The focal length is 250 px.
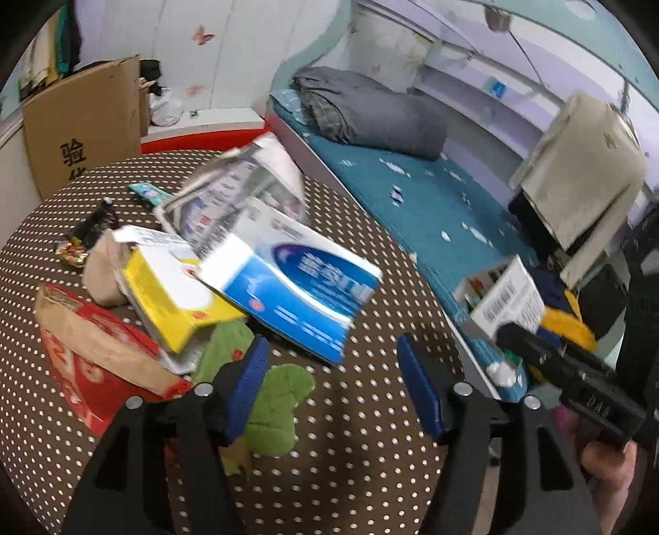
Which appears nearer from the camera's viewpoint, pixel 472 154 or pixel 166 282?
pixel 166 282

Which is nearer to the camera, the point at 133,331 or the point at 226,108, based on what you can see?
the point at 133,331

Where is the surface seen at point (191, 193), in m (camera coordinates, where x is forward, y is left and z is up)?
(0.194, 0.126, 0.073)

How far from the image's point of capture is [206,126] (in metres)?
1.021

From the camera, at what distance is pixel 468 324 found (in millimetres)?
152

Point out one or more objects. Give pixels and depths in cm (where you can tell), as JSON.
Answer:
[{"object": "dotted table", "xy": [338, 473], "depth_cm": 12.5}, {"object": "yellow box", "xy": [173, 296], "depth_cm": 12.0}, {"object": "red bag", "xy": [95, 362]}, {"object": "blue-and-white box", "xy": [297, 280], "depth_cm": 19.0}]

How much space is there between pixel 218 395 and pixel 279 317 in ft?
0.312

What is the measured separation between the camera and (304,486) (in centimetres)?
11.5

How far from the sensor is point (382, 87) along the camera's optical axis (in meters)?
1.323

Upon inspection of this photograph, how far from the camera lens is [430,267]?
719 mm

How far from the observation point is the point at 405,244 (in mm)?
760

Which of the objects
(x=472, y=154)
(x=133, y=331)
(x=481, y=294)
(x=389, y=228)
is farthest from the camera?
(x=472, y=154)

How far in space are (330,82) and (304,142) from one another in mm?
450

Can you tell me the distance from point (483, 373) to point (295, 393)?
2.092 ft

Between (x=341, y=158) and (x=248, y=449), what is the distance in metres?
1.089

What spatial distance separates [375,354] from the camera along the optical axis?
0.189 m

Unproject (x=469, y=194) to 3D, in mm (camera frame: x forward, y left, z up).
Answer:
(1285, -812, 476)

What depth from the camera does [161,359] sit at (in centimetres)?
12.7
